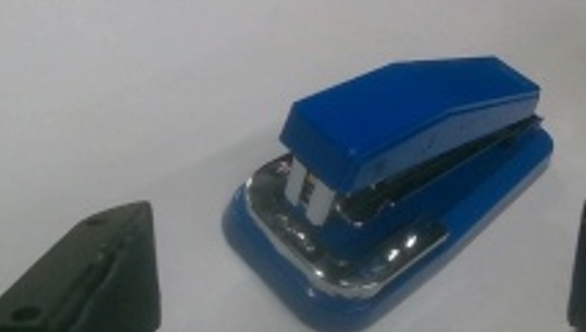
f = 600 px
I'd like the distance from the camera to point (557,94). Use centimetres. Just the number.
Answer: 28
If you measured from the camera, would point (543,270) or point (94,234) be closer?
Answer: point (94,234)
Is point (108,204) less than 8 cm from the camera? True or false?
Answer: False
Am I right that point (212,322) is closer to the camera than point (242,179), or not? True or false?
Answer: True
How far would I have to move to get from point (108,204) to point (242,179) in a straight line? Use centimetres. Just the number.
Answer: 4
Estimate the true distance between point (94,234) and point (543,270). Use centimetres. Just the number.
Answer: 16
